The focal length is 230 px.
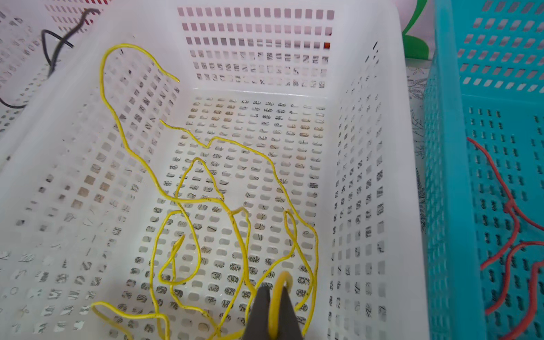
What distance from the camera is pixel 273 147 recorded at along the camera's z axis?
0.871 ft

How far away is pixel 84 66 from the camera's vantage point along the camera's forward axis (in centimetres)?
19.8

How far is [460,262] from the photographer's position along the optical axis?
113mm

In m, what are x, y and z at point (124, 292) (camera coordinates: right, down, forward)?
(-0.135, 0.106, 0.216)

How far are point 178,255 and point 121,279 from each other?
5.6cm

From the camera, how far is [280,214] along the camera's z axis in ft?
0.756

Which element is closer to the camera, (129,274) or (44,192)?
(44,192)

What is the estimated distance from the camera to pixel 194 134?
0.280m

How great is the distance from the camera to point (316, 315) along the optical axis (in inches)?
7.55

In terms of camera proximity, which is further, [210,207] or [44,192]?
[210,207]

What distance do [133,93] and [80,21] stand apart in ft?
0.685

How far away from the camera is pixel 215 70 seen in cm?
28.7

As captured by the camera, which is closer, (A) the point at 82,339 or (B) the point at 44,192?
(B) the point at 44,192

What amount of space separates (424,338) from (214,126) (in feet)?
0.849

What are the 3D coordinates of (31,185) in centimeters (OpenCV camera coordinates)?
(-17.0, 1.1, 16.6)

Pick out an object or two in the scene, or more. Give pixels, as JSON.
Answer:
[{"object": "thin yellow wire", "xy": [196, 199]}]

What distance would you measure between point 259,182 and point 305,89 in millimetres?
121

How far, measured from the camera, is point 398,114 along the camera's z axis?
0.147 meters
